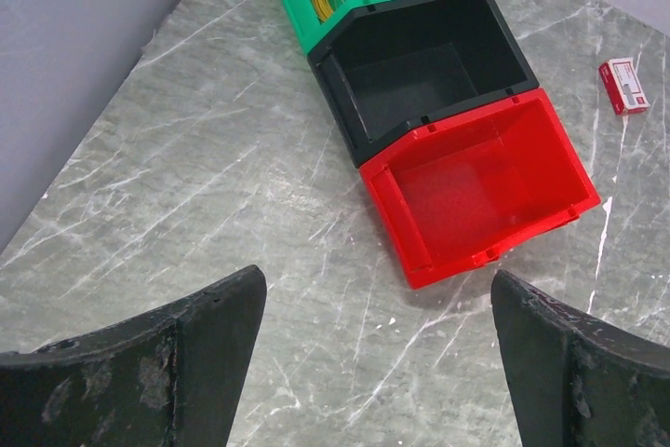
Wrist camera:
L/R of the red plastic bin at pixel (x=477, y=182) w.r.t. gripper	right
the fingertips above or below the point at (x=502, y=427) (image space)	above
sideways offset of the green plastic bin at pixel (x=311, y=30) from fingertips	left 2.9 in
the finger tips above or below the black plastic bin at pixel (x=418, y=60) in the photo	below
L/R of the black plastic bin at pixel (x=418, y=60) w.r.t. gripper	right
